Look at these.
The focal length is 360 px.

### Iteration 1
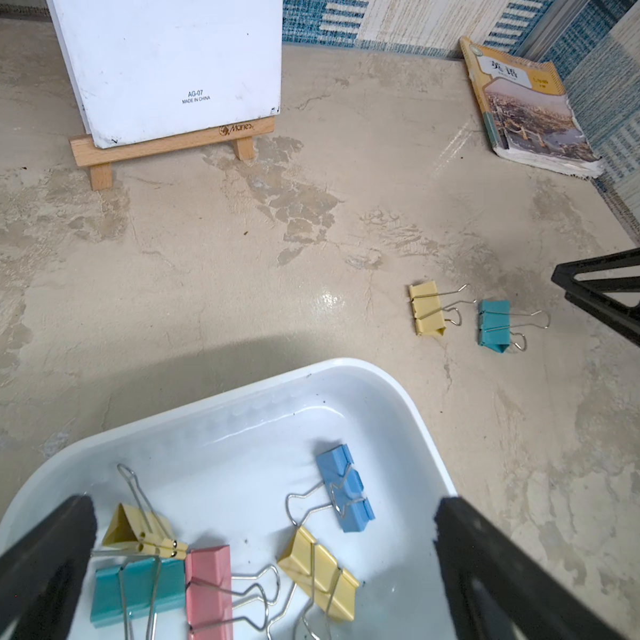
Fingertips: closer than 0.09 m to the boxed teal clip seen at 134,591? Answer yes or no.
no

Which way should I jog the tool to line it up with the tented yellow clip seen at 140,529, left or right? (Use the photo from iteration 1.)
left


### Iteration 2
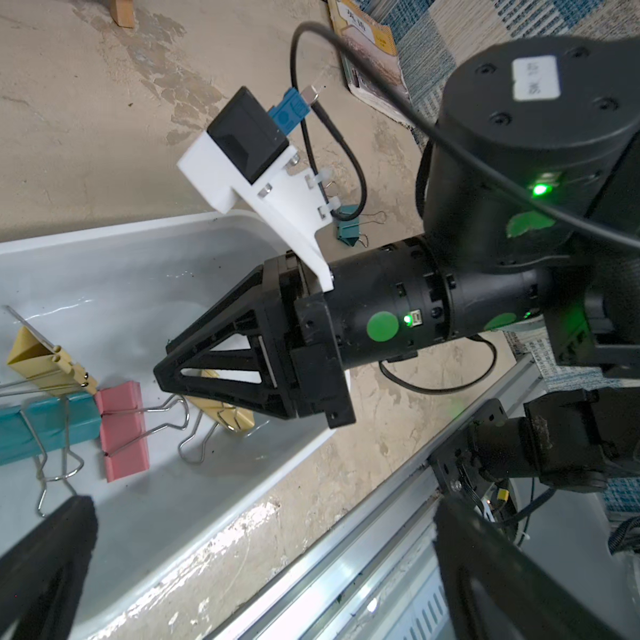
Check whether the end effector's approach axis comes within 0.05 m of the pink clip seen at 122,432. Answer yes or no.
no

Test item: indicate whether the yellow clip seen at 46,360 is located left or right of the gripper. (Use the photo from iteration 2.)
left

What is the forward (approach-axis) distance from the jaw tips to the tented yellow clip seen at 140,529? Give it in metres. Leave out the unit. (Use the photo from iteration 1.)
0.059

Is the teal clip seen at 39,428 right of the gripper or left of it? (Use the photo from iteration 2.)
left

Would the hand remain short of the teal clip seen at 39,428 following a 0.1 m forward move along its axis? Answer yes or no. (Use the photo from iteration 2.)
no

